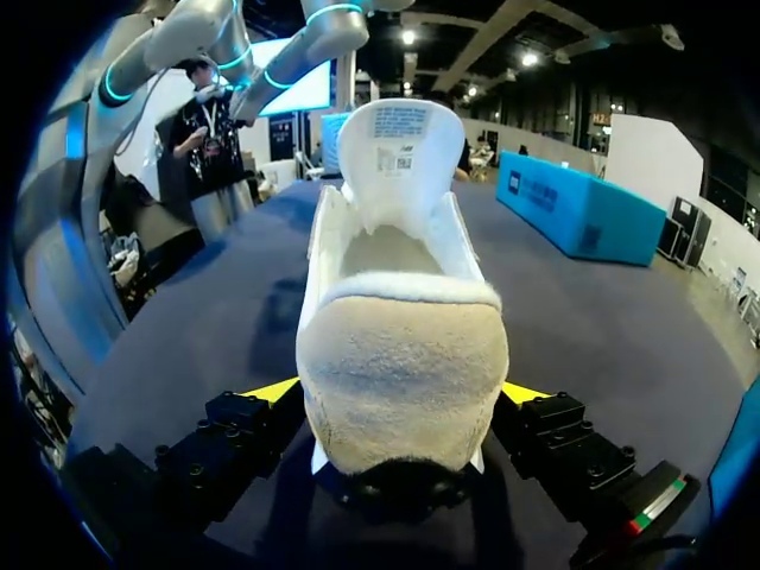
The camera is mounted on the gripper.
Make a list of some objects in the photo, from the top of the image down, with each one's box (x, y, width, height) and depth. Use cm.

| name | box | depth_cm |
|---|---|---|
| black speaker | [486, 131, 14, 36] | 542.3 |
| white chair | [296, 151, 28, 29] | 348.9 |
| white chair | [470, 151, 25, 31] | 513.5 |

